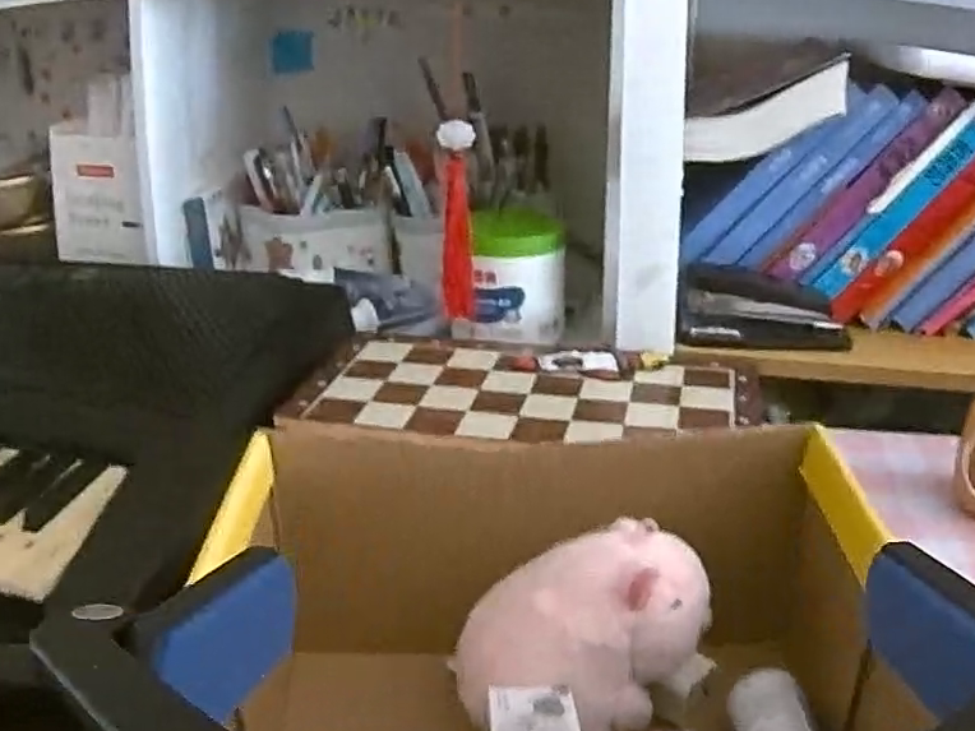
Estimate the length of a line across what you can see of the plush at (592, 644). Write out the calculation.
Physical size ≈ 6.9 cm
Endpoints: (507, 577), (648, 687)
Size in the image = √((648 - 507)² + (687 - 577)²) = 179 px
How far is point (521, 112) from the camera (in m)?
0.874
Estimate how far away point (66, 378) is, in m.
0.583
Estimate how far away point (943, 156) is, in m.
0.670
